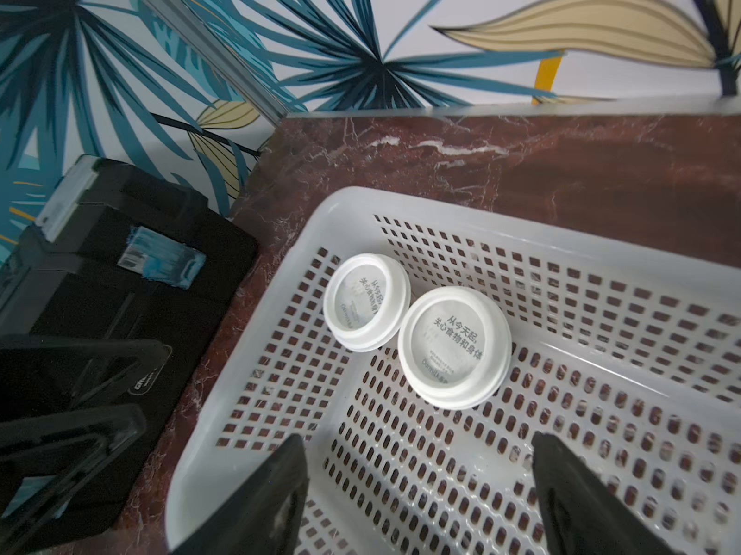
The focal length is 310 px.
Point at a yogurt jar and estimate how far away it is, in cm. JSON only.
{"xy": [453, 340], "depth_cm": 19.5}
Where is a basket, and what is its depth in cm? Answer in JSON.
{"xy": [691, 368], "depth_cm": 17.1}
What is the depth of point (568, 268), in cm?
16.7
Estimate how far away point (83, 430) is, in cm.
14.3
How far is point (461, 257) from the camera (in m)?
0.224
